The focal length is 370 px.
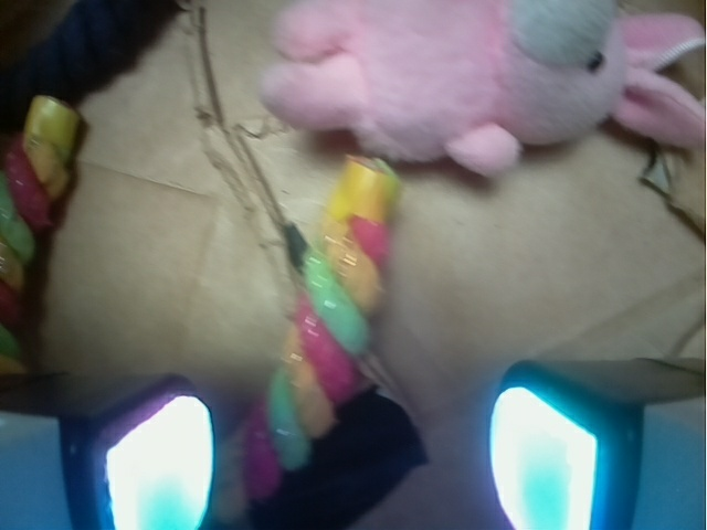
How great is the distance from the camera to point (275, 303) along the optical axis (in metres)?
0.102

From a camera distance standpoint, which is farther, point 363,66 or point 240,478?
point 240,478

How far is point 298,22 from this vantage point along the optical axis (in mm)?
74

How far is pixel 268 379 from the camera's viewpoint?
4.06 inches

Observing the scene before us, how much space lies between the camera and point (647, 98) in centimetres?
7.9

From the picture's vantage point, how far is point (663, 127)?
81mm

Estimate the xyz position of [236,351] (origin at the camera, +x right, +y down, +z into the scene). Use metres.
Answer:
(-0.028, 0.023, 0.104)

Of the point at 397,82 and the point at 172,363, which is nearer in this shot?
the point at 397,82

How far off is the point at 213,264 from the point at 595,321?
10.7cm

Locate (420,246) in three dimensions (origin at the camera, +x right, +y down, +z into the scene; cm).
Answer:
(2.3, -0.6, 10.0)

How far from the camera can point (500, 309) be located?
9.8 centimetres

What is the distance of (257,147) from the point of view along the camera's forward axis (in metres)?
0.102

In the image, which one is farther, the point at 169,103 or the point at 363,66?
the point at 169,103

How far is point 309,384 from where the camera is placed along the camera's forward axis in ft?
0.270

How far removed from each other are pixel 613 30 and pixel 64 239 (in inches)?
6.06

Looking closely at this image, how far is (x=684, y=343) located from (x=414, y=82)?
100 millimetres

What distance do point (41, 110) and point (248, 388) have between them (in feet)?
0.318

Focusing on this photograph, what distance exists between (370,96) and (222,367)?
81mm

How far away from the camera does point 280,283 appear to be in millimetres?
102

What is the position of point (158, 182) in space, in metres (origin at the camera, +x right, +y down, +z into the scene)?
(-0.052, -0.026, 0.105)
